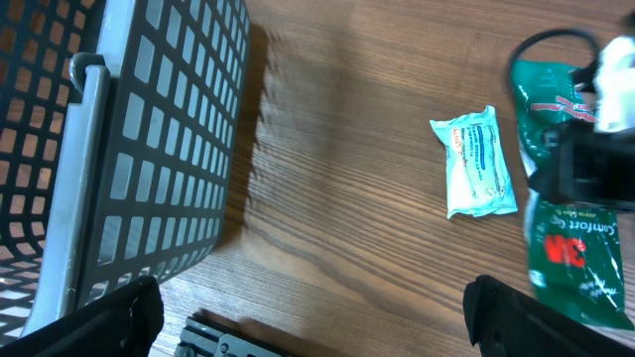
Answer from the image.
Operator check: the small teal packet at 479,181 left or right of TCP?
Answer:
right
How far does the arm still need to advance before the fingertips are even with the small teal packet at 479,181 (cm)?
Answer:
roughly 24.8 cm
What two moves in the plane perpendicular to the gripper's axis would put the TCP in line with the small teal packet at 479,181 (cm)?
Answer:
17.9 cm right / 8.7 cm down
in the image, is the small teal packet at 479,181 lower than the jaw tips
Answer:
no
